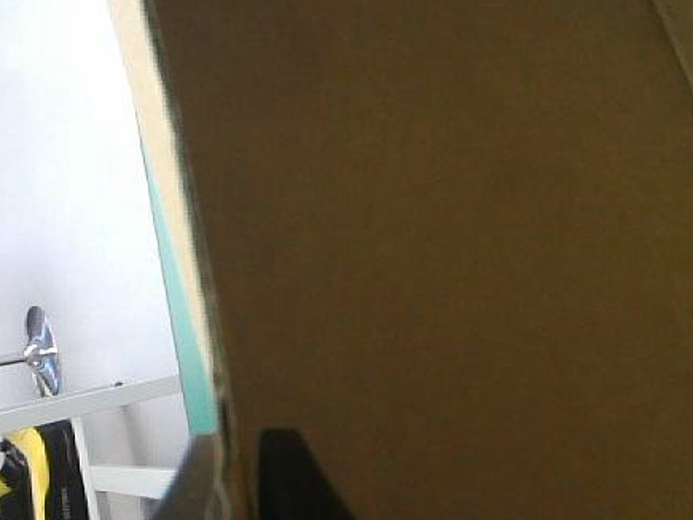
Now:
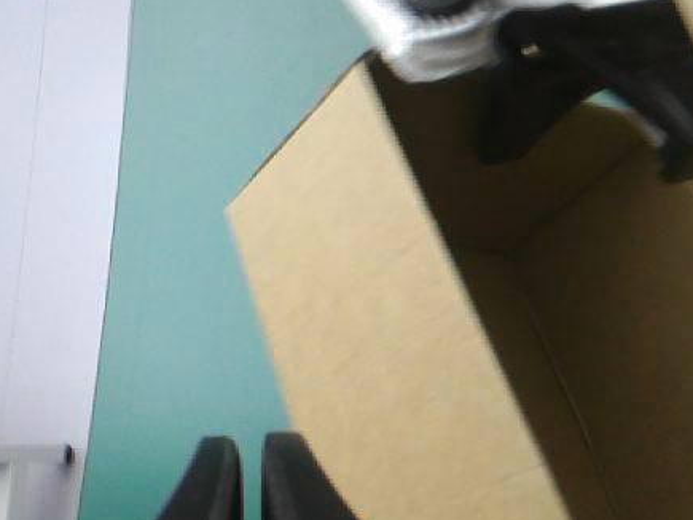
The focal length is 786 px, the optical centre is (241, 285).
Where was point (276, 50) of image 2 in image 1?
out of view
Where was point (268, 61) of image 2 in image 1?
out of view
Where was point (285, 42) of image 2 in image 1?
out of view
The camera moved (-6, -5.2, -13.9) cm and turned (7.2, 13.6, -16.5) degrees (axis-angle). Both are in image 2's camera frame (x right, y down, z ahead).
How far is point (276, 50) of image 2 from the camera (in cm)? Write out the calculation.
In image 1: out of view, so can't triangulate
Depth by eye ≈ 58.4 cm
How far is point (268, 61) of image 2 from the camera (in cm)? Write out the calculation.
In image 1: out of view, so can't triangulate
Depth by eye ≈ 58.7 cm
